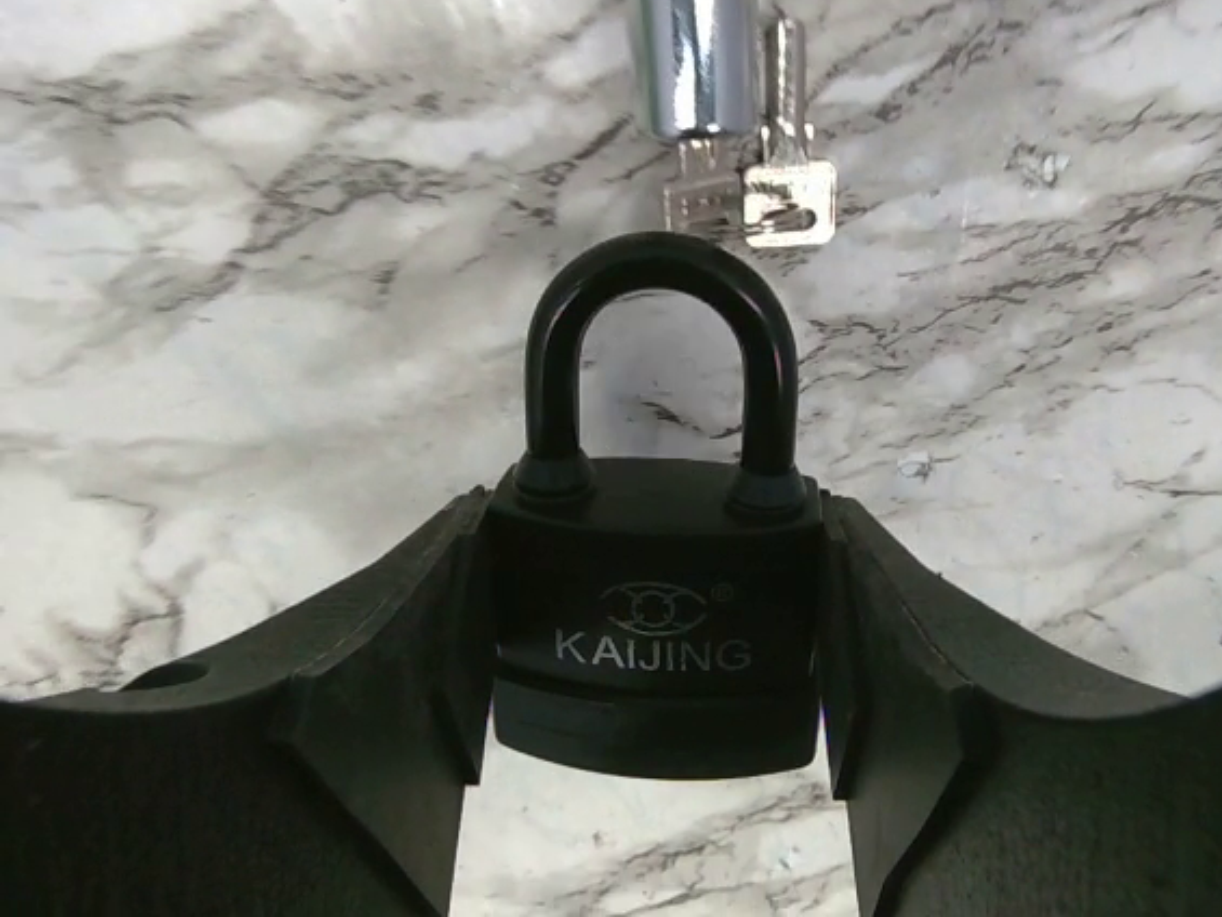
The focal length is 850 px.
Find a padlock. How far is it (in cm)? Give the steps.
Location: (656, 580)
Edges: (655, 234), (655, 777)
Apparent size = 777 − 234 = 543 px
Physical size ≈ 8.6 cm
Distance = focal length × physical size ÷ apparent size = 850 × 8.6 ÷ 543 = 13.5 cm
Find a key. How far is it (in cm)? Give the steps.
Location: (790, 191)
Edges: (782, 16), (792, 245)
Apparent size = √((792 − 782)² + (245 − 16)²) = 229 px
Physical size ≈ 4.2 cm
Distance = focal length × physical size ÷ apparent size = 850 × 4.2 ÷ 229 = 15.6 cm
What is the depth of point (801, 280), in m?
0.17
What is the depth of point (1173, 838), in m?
0.04
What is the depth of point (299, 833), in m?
0.07
